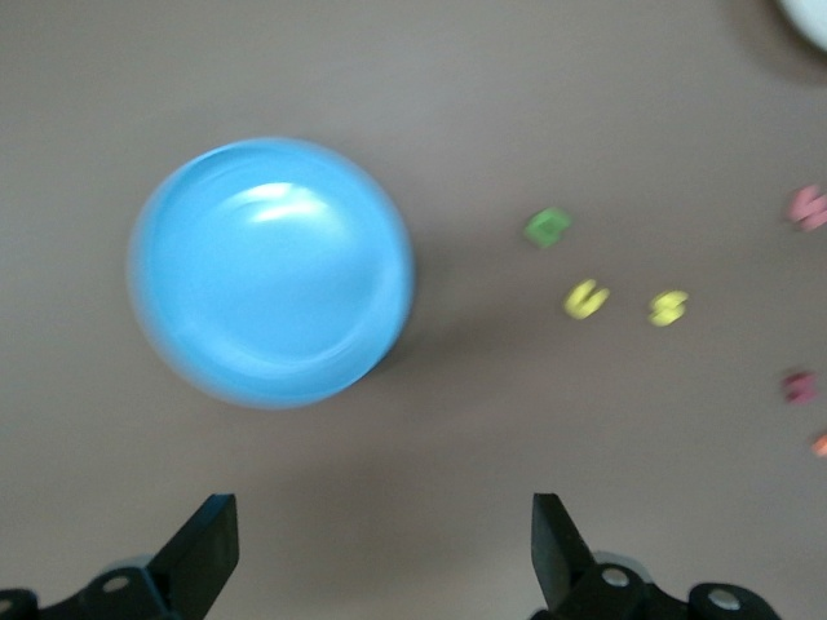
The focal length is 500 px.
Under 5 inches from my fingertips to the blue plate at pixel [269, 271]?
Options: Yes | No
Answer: No
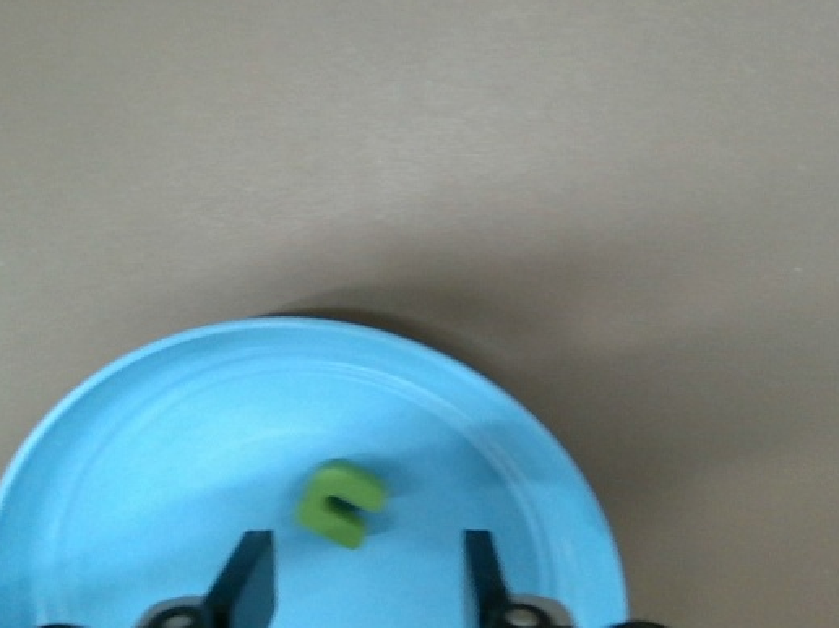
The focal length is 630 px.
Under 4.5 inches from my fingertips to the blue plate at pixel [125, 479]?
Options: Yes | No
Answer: Yes
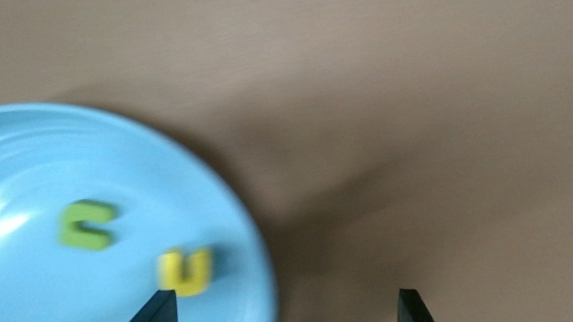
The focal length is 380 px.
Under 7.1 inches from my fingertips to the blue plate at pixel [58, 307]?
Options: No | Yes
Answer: Yes
